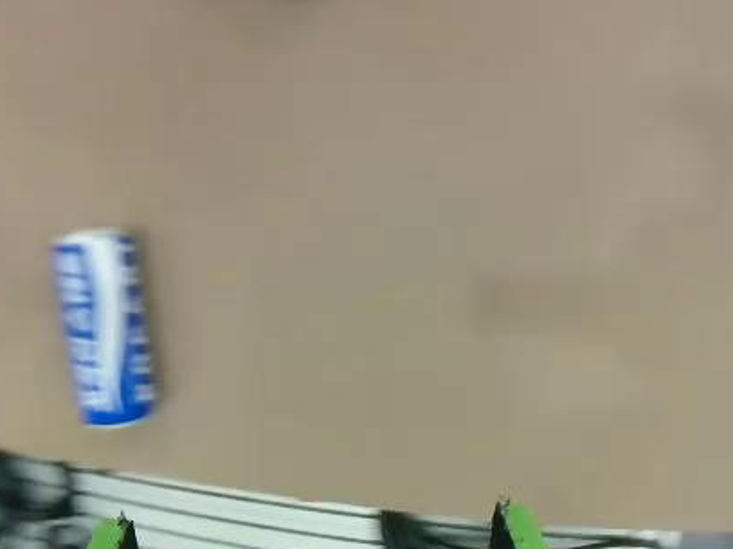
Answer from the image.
Q: Seen from the camera, which is farther off, pixel x=622, y=323 or pixel x=125, y=436?
A: pixel x=125, y=436
Q: Seen from the camera, which is farther off, pixel x=209, y=72 or pixel x=726, y=207?
A: pixel x=209, y=72
Q: Judging from the image, how far is pixel x=209, y=72 from pixel x=314, y=303?
A: about 16.4 centimeters
Q: Check: pixel x=314, y=303 nearer than 22 centimeters to camera?
A: no
